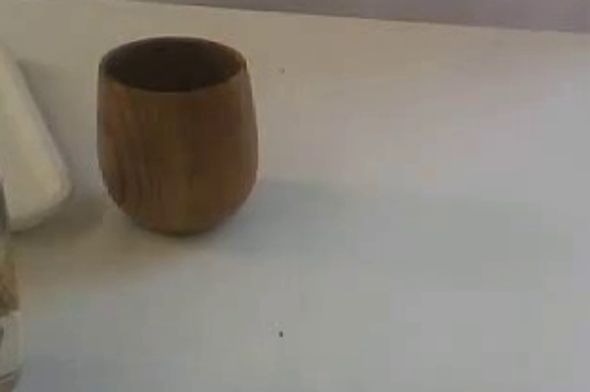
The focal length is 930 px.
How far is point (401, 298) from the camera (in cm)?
43.1
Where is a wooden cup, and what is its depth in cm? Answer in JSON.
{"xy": [177, 105], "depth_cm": 41.2}
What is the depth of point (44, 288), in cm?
42.4
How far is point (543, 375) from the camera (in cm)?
38.9
